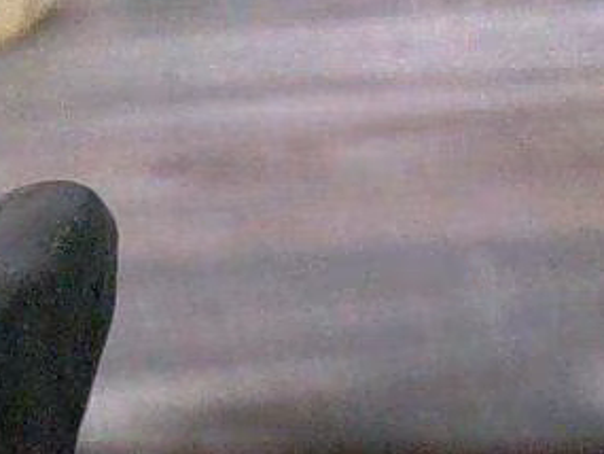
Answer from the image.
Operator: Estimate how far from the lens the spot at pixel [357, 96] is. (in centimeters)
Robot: Approx. 36.1 cm
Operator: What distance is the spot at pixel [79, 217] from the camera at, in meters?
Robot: Approx. 0.092 m
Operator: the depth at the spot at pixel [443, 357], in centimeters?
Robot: Approx. 22.8 cm
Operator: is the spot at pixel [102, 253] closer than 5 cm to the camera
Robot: No
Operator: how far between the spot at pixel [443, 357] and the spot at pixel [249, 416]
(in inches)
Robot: Approx. 2.1 in
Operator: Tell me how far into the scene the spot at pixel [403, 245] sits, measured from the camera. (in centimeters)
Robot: Approx. 27.0 cm
